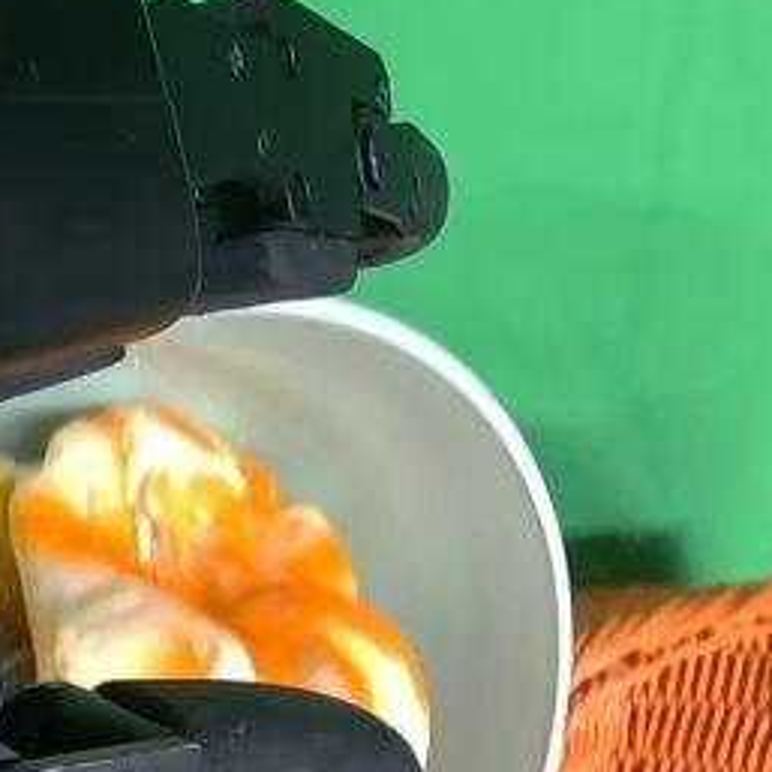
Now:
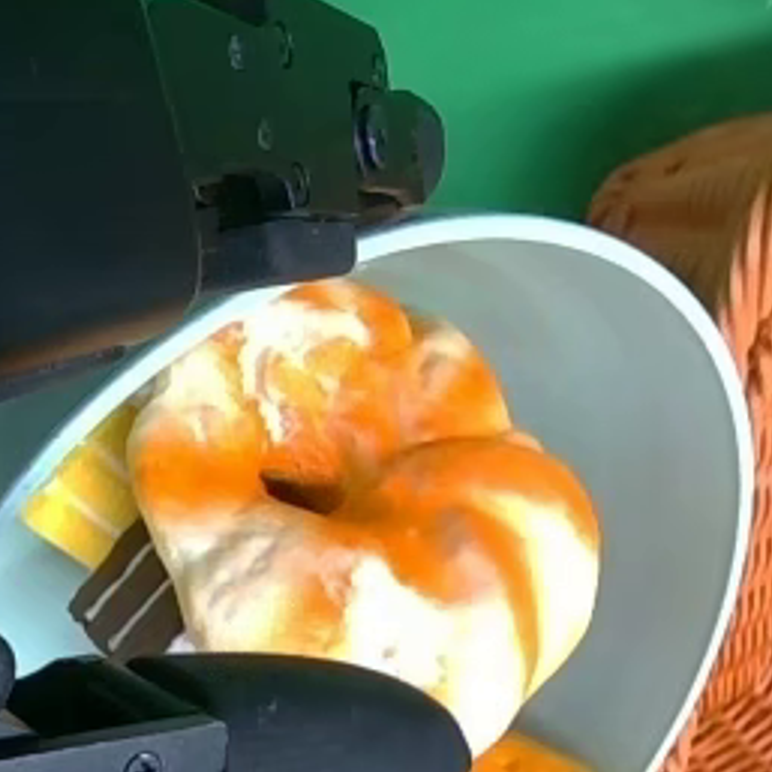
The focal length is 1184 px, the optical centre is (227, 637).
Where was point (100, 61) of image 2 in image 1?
on the gripper
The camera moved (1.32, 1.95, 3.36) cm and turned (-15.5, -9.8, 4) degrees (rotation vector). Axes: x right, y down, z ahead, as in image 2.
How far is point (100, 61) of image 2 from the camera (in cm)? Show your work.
Same point in image 1: it moves with the camera, so can't triangulate
Estimated depth ≈ 9.1 cm
